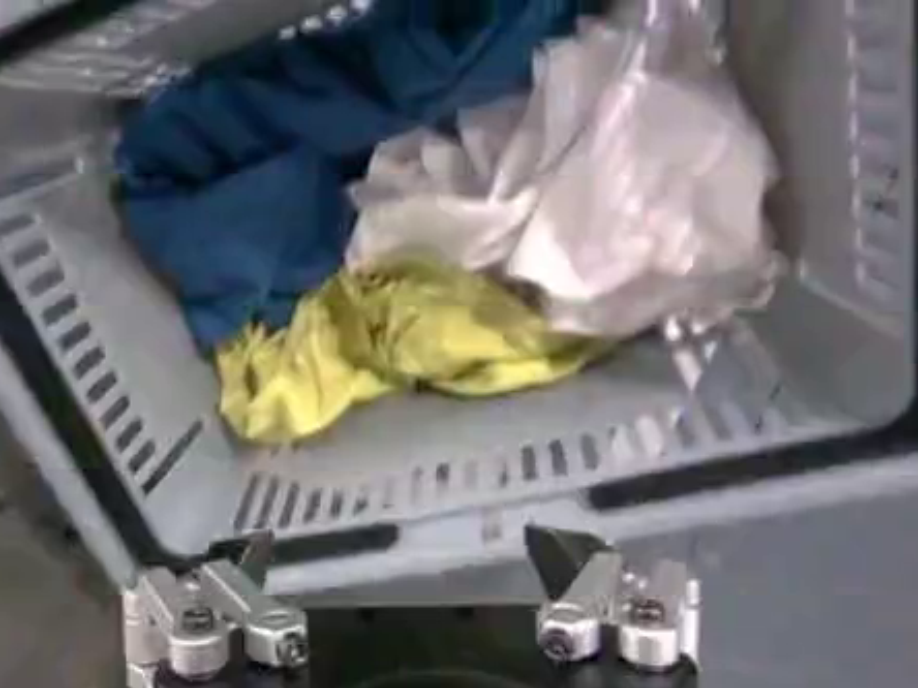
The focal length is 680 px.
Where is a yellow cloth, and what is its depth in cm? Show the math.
Position in the image: (408, 323)
Opposite edges: (388, 260), (416, 385)
Span in the image = √((416 - 388)² + (385 - 260)²) = 128 px
True span ≈ 10.9 cm
Distance from the camera = focal length · true span / span in the image = 680 · 10.9 / 128 = 57.9 cm
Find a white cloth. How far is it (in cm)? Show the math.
Position in the image: (592, 189)
Opposite edges: (358, 207), (773, 161)
Span in the image = √((773 - 358)² + (207 - 161)²) = 418 px
True span ≈ 28.9 cm
Distance from the camera = focal length · true span / span in the image = 680 · 28.9 / 418 = 47.0 cm
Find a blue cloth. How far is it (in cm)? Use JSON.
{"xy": [247, 143], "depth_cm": 50.9}
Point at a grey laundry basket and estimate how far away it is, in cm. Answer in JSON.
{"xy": [836, 401], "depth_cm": 40.8}
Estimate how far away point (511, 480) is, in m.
0.46
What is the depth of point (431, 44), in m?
0.45
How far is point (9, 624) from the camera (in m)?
0.63
